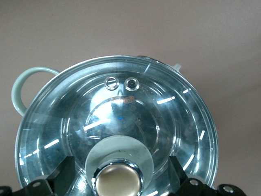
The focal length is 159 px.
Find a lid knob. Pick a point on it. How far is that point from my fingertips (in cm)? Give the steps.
Where the fingertips would meet: at (121, 159), depth ≈ 16.4 cm
Lid knob: at (117, 180), depth ≈ 12.7 cm
Forward = object depth - fingertip depth = 12.7 - 16.4 = -3.7 cm
Right of the fingertips ≈ -0.1 cm
Down from the fingertips ≈ 0.3 cm
Total distance = √(forward² + right² + down²) = √((-3.7)² + (-0.1)² + 0.3²) = 3.7 cm
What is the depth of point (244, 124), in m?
0.337
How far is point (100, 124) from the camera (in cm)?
17.7
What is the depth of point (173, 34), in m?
0.314
